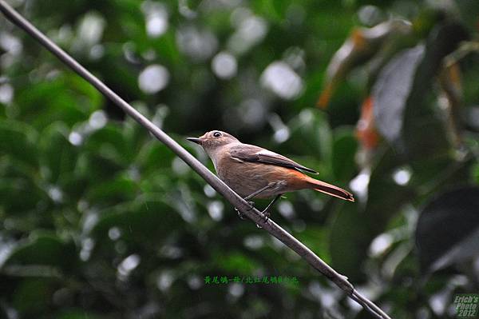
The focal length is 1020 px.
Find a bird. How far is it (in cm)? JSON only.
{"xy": [260, 170], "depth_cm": 81.0}
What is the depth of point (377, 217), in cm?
114.3
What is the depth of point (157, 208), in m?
1.110
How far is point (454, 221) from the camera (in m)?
1.133
